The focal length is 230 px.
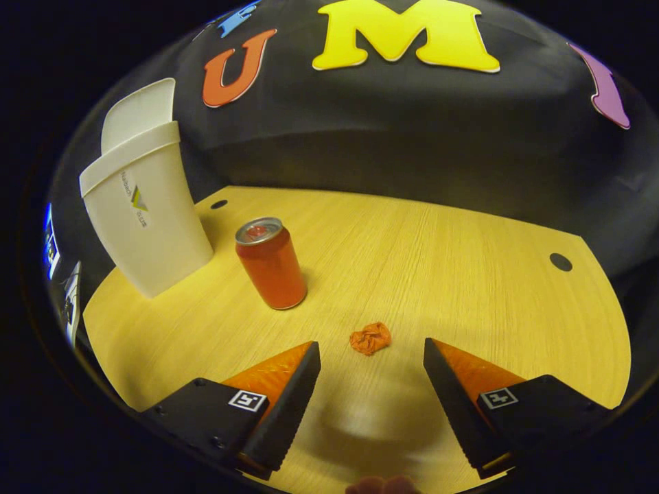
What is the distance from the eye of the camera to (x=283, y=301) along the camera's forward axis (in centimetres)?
26.0

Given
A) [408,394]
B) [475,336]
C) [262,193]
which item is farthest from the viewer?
[262,193]

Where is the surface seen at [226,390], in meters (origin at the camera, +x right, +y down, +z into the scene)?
(-0.054, 0.074, 0.075)

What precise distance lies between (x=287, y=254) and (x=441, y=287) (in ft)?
0.665

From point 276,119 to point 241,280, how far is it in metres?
0.418

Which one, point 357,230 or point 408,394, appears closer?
point 408,394

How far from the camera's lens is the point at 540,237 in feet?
1.001

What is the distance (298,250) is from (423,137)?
330mm

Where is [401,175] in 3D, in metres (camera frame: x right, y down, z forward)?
(0.147, -0.174, 0.432)

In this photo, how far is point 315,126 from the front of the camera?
1.378 feet

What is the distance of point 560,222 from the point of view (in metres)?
0.292

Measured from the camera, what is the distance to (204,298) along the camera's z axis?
30.0cm

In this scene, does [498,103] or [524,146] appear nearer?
[498,103]

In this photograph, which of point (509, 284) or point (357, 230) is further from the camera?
point (357, 230)

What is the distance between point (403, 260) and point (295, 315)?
18.1 cm

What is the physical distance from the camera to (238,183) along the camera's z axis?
2.189ft

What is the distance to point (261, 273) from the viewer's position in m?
0.227

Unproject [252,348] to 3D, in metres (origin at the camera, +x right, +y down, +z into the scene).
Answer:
(-0.097, 0.133, 0.226)

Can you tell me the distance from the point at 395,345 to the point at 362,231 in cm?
24.0

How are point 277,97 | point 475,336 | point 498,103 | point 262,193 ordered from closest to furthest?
point 475,336 < point 498,103 < point 277,97 < point 262,193

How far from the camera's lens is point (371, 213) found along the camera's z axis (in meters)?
0.443

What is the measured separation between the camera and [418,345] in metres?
0.203

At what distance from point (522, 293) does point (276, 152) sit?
2.014ft
